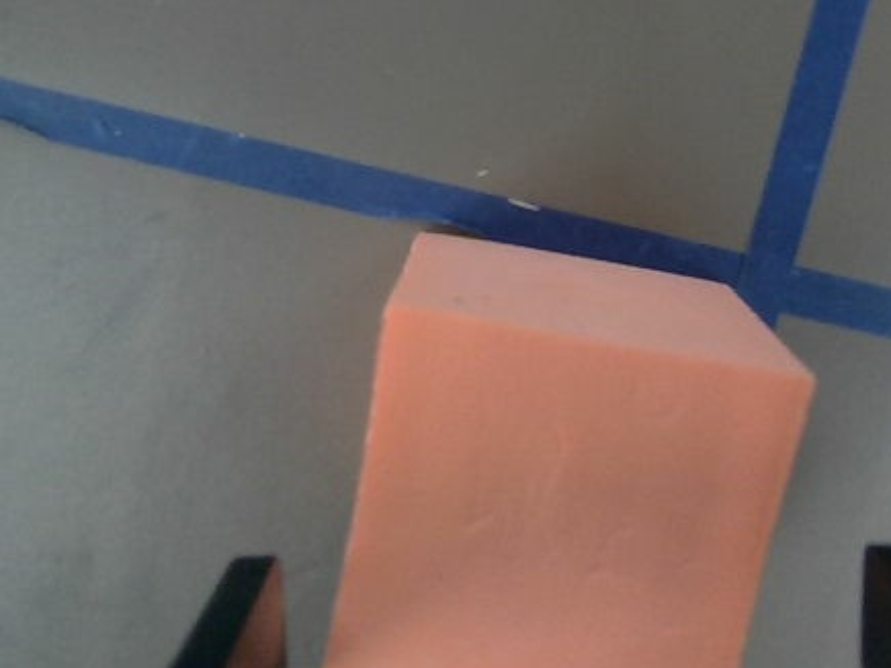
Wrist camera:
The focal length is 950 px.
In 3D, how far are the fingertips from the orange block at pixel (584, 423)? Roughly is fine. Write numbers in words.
forty-two millimetres

